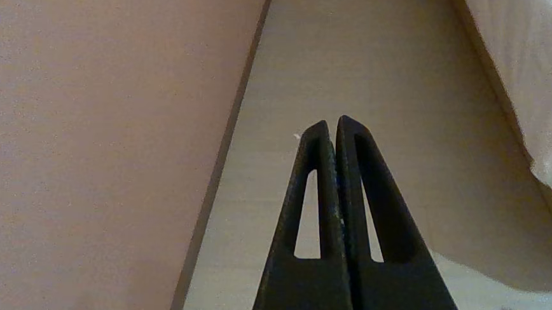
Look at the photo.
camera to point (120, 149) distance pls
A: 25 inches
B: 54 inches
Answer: A
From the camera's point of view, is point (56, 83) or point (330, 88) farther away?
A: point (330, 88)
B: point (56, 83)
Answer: A
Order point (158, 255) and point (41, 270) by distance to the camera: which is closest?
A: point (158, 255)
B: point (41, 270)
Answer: B
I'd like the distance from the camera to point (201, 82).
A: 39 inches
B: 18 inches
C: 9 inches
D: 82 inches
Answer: A
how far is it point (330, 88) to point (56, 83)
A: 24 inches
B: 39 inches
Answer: B
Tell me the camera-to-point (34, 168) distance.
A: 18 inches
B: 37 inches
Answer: A
